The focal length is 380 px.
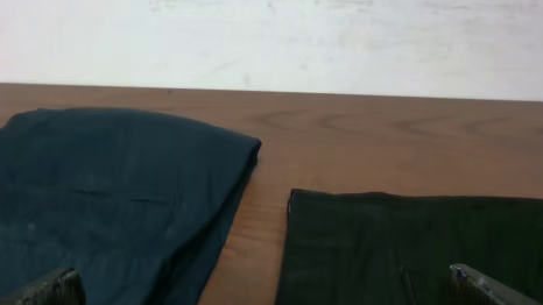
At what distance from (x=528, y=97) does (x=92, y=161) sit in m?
0.633

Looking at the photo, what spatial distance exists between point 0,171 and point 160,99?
0.279 m

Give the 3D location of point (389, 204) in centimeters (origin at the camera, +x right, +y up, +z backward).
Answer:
(11.1, -4.9, -35.9)

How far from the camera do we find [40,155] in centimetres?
34.3

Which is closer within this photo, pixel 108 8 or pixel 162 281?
pixel 162 281

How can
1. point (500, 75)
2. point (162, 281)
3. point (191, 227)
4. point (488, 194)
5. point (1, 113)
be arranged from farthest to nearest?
point (500, 75), point (1, 113), point (488, 194), point (191, 227), point (162, 281)

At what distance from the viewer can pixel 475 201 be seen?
35.8cm

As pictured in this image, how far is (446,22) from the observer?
0.542m

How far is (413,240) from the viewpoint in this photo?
12.80 inches

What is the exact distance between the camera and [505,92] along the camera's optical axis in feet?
1.961

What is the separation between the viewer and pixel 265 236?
33.6 centimetres

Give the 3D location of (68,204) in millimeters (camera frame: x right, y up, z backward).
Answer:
(-164, -42, -300)

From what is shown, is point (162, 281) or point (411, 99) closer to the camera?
point (162, 281)

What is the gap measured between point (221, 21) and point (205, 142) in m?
0.249

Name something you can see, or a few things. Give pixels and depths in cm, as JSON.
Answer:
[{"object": "black garment", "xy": [443, 264], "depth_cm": 30.3}, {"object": "white wall", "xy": [284, 12], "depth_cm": 53.8}, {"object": "folded navy garment", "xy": [75, 210], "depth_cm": 29.6}]

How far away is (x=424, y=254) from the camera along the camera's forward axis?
1.022 feet

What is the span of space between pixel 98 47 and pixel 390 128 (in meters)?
0.450

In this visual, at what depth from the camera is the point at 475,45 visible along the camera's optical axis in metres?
0.558
